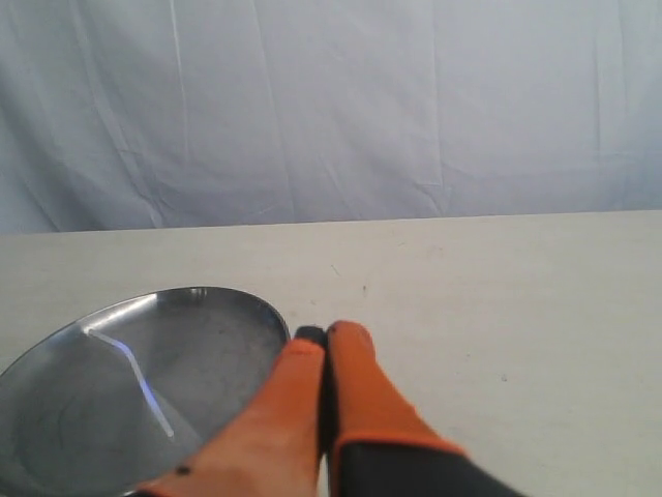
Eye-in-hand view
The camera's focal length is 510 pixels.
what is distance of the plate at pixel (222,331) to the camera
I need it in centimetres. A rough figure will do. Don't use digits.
Fifty centimetres

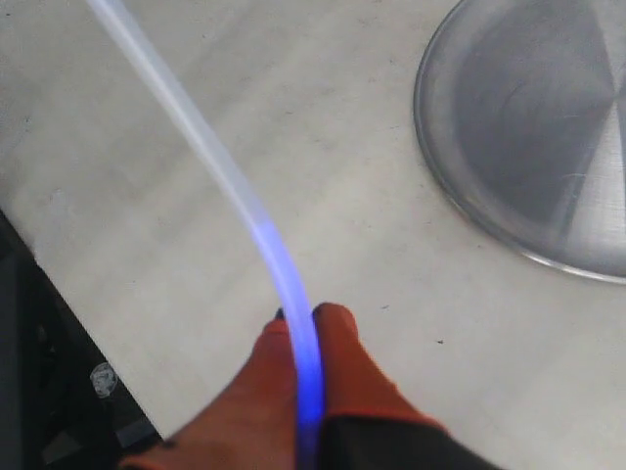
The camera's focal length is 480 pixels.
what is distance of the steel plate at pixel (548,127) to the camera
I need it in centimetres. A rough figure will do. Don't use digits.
Thirty-three centimetres

